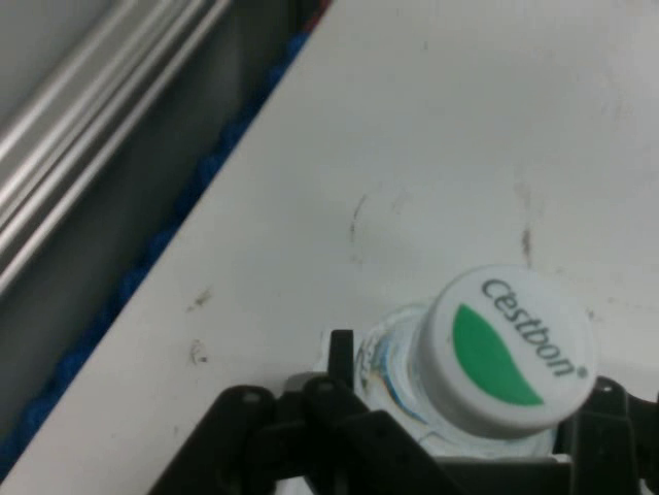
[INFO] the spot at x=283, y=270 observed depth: 0.440m
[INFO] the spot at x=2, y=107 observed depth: 0.443m
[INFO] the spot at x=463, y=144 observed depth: 0.493m
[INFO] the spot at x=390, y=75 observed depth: 0.525m
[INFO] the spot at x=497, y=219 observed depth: 0.462m
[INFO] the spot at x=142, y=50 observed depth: 0.479m
